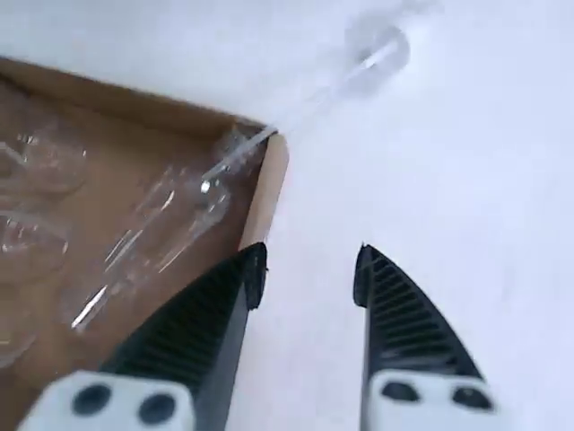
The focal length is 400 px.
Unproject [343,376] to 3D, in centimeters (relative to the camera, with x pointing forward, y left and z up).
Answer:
(20.7, -2.5, -8.2)

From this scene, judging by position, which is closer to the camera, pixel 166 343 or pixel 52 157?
pixel 166 343

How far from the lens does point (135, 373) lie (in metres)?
0.081

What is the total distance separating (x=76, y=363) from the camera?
223mm

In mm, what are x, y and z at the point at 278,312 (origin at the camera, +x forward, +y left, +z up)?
(215, 9, -51)

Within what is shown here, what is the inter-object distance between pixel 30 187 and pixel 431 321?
0.229 meters

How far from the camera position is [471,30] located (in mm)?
238

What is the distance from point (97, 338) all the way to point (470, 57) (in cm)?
26.6

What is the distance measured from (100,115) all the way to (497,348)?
0.254 metres

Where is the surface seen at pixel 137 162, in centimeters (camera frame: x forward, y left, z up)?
(23.6, 9.2, 3.1)

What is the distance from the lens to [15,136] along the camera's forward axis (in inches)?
9.10

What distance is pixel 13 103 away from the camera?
0.233 meters

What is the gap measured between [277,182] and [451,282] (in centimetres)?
10.6

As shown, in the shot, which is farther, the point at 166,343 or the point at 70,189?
the point at 70,189

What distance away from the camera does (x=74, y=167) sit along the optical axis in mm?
236

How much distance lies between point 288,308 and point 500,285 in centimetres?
11.2

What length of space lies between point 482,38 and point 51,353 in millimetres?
303

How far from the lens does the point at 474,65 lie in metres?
0.236

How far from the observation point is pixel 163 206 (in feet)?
0.766

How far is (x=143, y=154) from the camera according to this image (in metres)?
0.237
